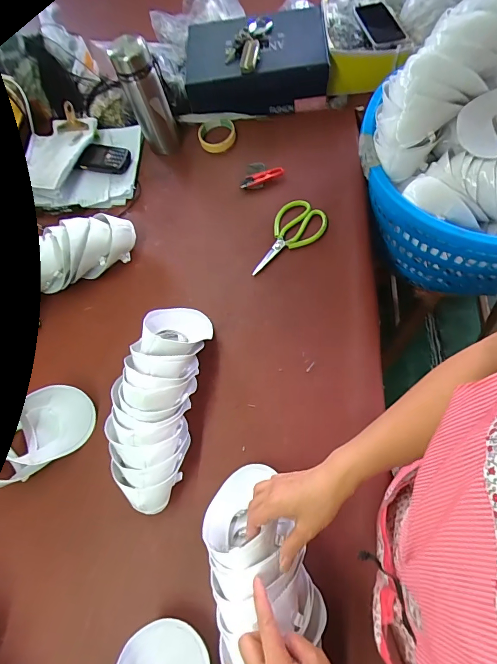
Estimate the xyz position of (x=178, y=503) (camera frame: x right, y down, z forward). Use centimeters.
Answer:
(-11.3, 27.7, 60.0)

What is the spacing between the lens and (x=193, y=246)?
2.584 feet

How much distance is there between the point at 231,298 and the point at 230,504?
1.186 feet

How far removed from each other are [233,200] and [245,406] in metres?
0.455

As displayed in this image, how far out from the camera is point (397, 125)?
2.016 feet

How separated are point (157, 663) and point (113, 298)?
23.31 inches

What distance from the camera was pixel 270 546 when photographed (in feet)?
1.559

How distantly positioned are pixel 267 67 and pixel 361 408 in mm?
741

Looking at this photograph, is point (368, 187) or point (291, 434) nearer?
point (291, 434)

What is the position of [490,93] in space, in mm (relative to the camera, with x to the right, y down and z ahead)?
(390, -384, 599)

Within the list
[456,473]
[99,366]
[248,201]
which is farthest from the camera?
[248,201]

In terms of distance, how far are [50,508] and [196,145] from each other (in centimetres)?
80.6

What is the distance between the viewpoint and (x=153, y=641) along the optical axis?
1.620 feet

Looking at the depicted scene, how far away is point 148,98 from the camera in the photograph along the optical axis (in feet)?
2.585

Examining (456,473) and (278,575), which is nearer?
(456,473)

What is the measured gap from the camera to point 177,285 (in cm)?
74.6

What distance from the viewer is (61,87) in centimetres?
91.6

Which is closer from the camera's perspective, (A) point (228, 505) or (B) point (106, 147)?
(A) point (228, 505)

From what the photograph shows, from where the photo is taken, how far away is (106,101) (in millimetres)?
936

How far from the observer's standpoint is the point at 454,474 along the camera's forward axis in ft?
0.994

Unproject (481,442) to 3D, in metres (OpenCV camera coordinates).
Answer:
(0.179, 0.085, 0.286)

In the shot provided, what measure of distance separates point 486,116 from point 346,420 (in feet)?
1.787

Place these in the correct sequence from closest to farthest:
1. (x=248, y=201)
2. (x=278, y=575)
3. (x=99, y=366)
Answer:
(x=278, y=575)
(x=99, y=366)
(x=248, y=201)
